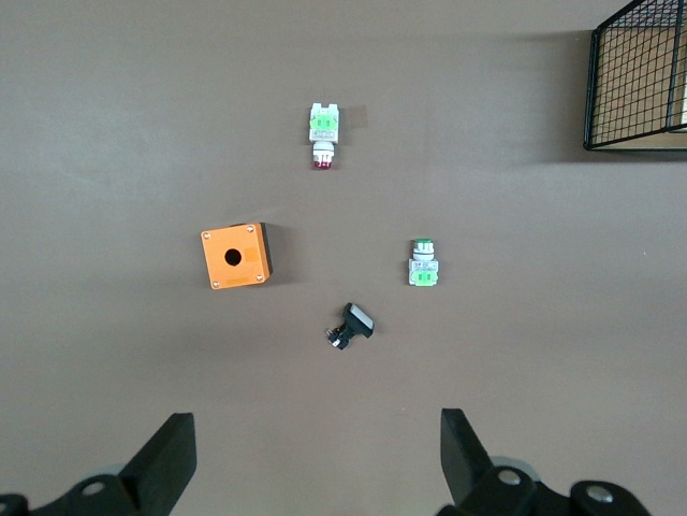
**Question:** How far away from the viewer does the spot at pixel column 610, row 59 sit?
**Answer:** 54.4 centimeters

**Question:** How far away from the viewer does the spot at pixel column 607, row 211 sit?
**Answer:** 58.6 centimeters

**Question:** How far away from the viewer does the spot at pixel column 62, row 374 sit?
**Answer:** 62.3 centimeters

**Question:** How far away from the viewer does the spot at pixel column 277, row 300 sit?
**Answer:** 60.6 centimeters

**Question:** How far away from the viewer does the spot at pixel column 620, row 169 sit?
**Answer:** 57.7 centimeters

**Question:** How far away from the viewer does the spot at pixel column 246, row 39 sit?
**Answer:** 55.2 centimeters

